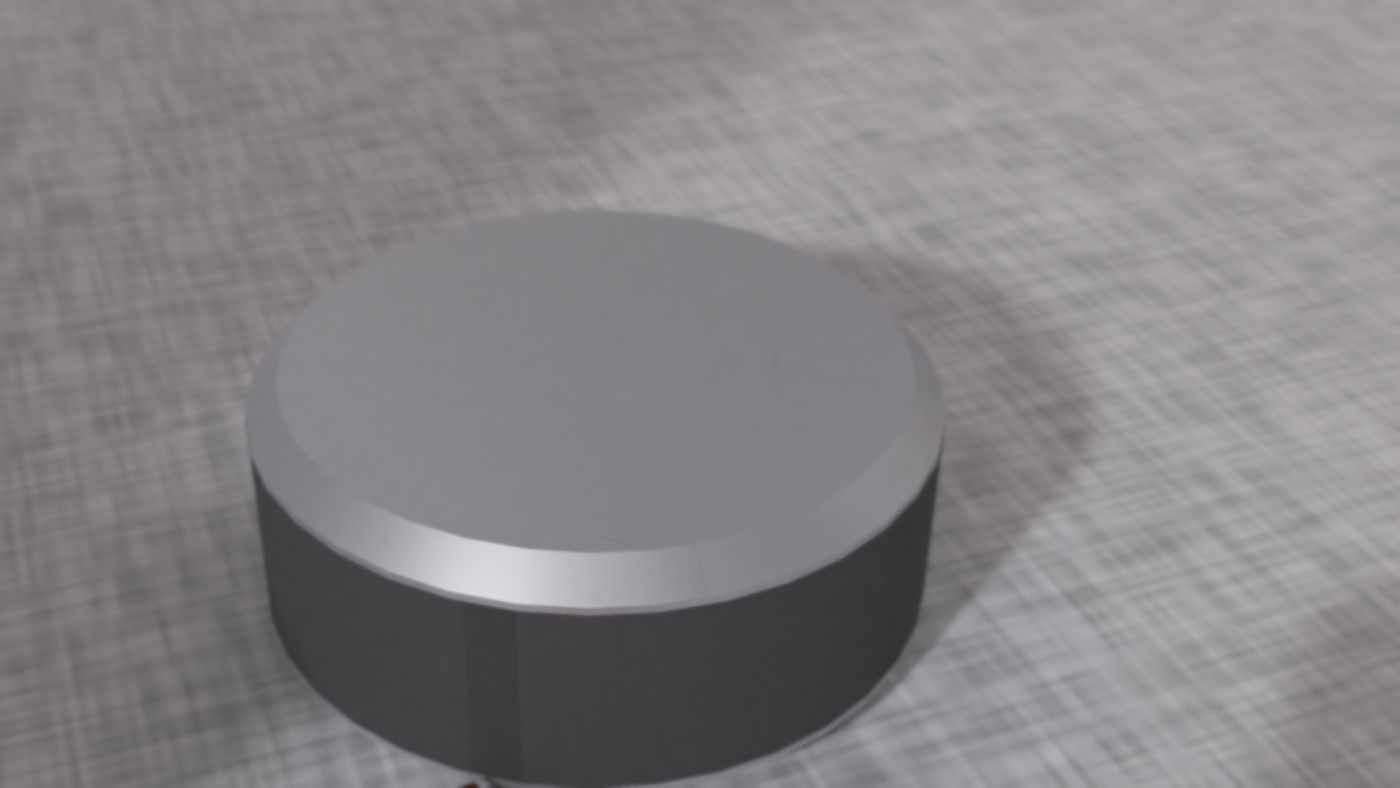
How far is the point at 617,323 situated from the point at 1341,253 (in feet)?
0.52

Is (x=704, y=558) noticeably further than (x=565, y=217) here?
No

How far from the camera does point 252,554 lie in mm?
239

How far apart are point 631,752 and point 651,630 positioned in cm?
1.8

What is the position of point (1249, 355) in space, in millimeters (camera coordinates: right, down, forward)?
(89, -6, 289)

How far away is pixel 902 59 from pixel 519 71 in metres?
0.08

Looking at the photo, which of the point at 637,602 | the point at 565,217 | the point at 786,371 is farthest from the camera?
the point at 565,217

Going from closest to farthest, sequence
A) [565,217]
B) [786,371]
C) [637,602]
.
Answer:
1. [637,602]
2. [786,371]
3. [565,217]

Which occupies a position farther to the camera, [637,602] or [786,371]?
[786,371]

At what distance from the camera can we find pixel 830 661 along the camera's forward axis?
202mm

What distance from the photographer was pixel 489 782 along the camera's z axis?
0.656 ft

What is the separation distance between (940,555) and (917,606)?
2.4 cm

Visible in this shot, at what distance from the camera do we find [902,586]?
8.25 inches

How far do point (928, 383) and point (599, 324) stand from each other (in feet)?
0.14

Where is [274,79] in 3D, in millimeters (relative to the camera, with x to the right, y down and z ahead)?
(-88, -65, 369)

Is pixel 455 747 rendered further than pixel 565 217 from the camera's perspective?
No

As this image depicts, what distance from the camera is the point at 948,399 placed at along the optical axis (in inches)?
10.85

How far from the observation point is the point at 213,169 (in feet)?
1.10

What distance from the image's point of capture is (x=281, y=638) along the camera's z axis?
216mm

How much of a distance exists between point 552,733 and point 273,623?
0.149 feet

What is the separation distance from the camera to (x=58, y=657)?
0.22 metres

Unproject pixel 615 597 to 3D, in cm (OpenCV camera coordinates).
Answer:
(-0.9, 2.1, 18.5)

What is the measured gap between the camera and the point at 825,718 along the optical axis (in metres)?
0.21
